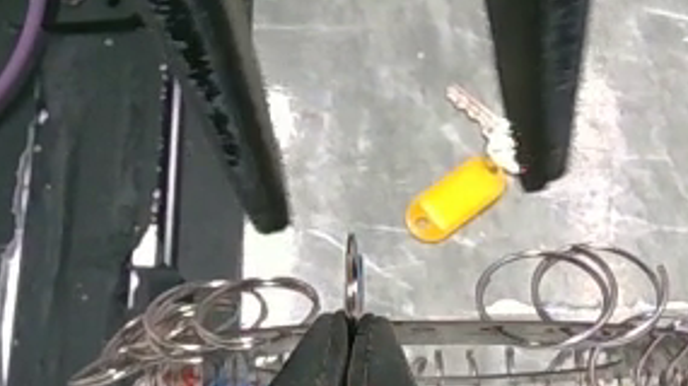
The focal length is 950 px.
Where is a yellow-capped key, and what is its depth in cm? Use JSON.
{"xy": [476, 182], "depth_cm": 41.6}
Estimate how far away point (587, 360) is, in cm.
39.1
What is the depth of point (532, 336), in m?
0.396
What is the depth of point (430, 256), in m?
0.411
